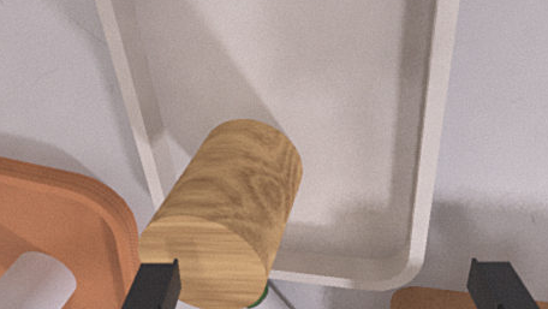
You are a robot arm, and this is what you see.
i need the depth for the cylinder at (227, 215)
Use inches. Roughly is fine. Tell me briefly. -> 6 inches, roughly.
Quick one: the tray at (303, 82) or the point at (64, 111), which is farther out from the camera? Tell me briefly. -> The point at (64, 111), I'd say.
From where this photo was taken, how far away is the point at (531, 192) (inches)? Roughly is fine. Tell me briefly. -> Depth: 7 inches.
What's the depth of the point at (96, 112) in this frame (inches)? Roughly is fine. Tell me briefly. -> Roughly 9 inches from the viewpoint.
Along the viewing direction, how far away is the point at (394, 150) (inches)? Roughly is fine. Tell me briefly. -> It's 7 inches away.
What's the depth to the point at (5, 190) (inches)? Roughly is fine. Tell me briefly. -> The point at (5, 190) sits about 10 inches away.
Guess how far the point at (257, 9) is from the lens. Use inches. Roughly is fine. Tell me briefly. -> It's about 7 inches away.
